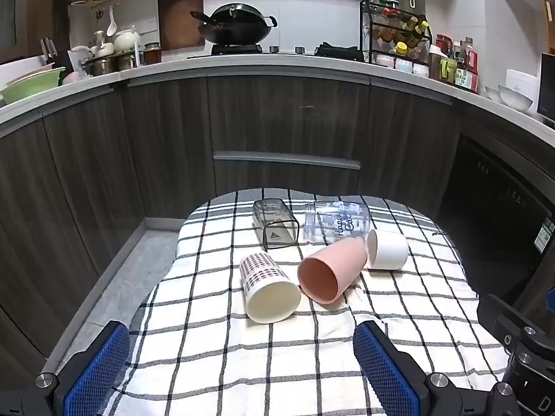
The span of the cup seen at <272, 296> along its longest direction is 10 centimetres.
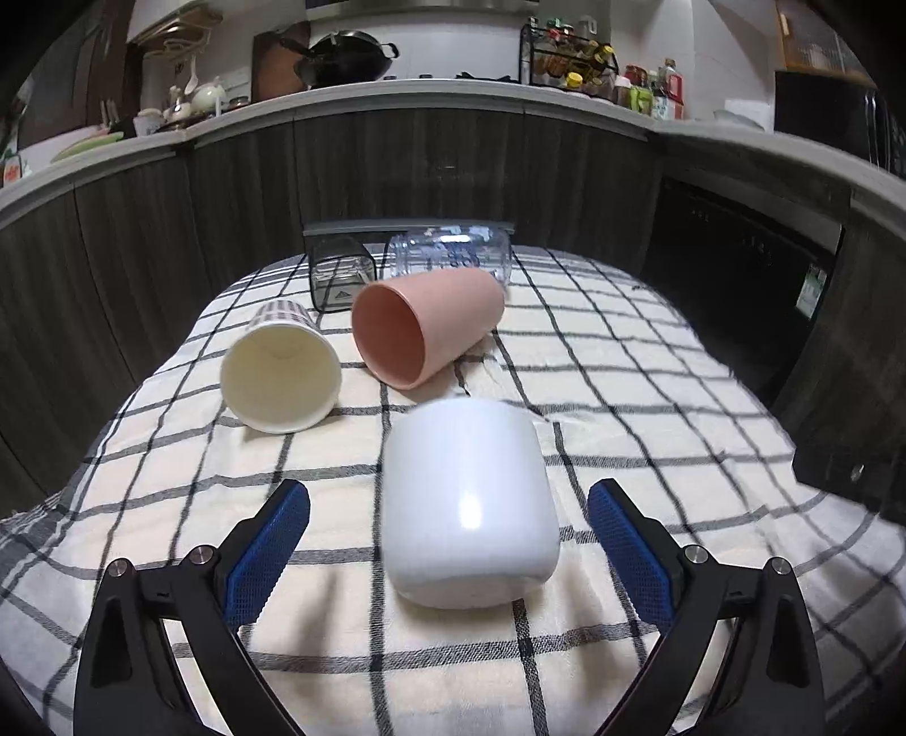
The span of the pink cup along its longest direction is 11 centimetres.
